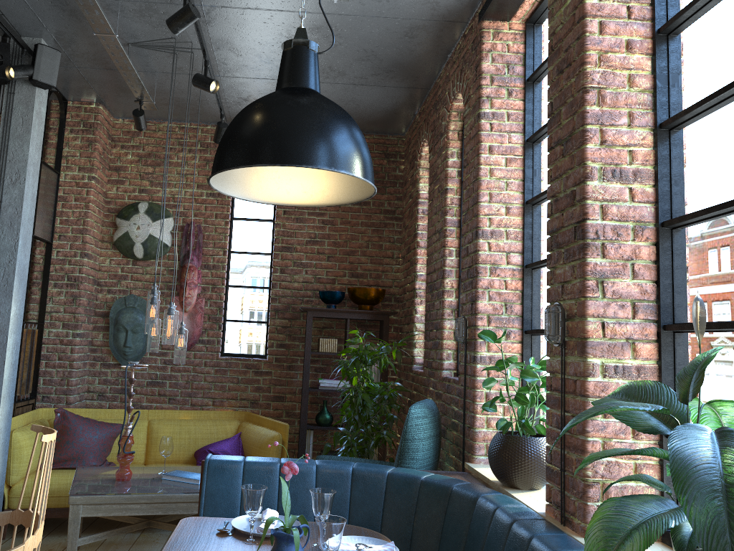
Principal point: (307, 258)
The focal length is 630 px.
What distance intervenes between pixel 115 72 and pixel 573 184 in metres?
3.67

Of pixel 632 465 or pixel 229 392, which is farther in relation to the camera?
pixel 229 392

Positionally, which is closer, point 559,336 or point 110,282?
point 559,336

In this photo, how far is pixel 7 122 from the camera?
4173 mm

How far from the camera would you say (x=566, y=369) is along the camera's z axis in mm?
2187

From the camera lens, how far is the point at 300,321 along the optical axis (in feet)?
18.3

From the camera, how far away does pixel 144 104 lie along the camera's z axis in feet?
16.4

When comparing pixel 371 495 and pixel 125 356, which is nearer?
pixel 371 495

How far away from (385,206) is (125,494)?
11.0 ft

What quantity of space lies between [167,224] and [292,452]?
89.0 inches

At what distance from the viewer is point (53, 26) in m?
4.10

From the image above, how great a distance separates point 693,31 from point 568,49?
0.41 m

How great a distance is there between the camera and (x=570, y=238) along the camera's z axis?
7.28ft

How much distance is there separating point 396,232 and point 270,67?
196cm

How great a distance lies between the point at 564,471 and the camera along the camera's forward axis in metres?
2.15

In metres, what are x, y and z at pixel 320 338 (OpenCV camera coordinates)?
(0.12, 0.66, 5.25)

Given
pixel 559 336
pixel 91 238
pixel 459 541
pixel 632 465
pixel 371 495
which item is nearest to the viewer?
pixel 632 465

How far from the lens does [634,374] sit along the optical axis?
206 cm

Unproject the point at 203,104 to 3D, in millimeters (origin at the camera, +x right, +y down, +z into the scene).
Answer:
(-873, -1305, 5329)

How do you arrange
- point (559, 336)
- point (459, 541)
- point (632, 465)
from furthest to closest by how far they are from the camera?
point (459, 541)
point (559, 336)
point (632, 465)

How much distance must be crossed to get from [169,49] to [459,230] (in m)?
2.32

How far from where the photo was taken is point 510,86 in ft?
11.4

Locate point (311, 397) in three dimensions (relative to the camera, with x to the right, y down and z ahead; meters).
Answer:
(0.04, 1.20, 5.50)
